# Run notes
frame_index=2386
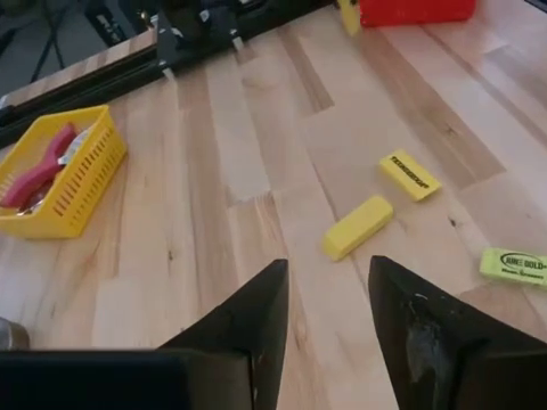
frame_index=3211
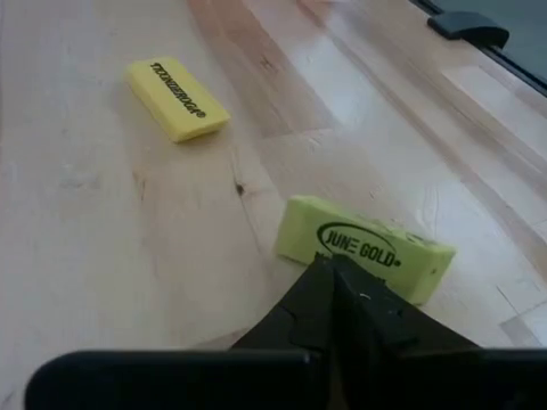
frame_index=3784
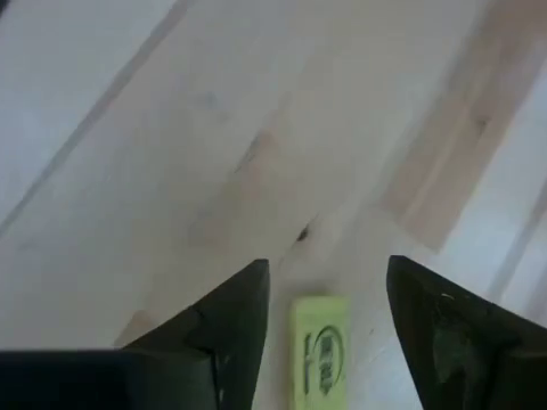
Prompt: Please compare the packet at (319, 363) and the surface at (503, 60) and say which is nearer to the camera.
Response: The packet at (319, 363)

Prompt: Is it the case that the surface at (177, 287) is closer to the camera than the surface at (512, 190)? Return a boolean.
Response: True

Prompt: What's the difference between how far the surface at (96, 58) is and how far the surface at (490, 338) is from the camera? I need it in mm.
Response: 59 millimeters

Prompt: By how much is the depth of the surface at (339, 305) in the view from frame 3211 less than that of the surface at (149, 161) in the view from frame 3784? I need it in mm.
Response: 35 millimeters

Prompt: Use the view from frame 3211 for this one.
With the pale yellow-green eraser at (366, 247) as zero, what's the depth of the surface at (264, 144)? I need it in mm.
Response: 36 millimeters

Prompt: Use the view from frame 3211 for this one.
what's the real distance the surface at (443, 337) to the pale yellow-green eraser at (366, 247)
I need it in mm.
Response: 42 millimeters

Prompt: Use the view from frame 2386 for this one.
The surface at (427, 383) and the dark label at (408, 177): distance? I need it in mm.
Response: 238 millimeters

